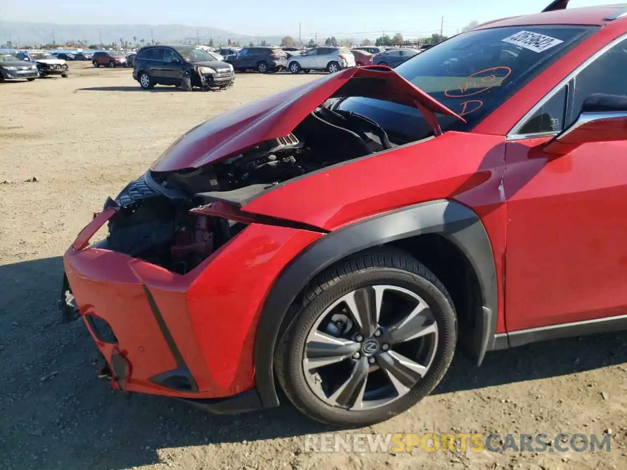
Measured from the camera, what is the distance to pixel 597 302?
7.63 feet

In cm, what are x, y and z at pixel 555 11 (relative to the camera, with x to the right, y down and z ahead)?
(140, -129, 295)

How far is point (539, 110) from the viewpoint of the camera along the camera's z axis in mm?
2160

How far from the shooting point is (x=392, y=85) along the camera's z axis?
2.26m

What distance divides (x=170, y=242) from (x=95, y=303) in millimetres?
436

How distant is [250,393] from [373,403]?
57 centimetres

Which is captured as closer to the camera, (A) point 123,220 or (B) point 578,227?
(B) point 578,227

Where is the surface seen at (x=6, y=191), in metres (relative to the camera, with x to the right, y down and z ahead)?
(-3.50, -0.49, 5.82)

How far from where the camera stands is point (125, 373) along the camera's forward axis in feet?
6.91

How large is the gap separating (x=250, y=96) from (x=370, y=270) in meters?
14.8

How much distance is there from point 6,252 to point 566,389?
4.20 meters

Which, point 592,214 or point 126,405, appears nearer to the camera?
point 592,214

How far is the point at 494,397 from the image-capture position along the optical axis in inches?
99.3

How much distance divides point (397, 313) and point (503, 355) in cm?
99

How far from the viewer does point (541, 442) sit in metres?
2.24

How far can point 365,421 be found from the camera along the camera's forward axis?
7.50ft

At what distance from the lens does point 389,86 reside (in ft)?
7.46

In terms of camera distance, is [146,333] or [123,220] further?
[123,220]

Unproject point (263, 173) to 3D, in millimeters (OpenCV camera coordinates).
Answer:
(-236, -292, 2424)

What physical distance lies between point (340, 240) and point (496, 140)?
31.0 inches

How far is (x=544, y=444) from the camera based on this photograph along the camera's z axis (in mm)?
2227
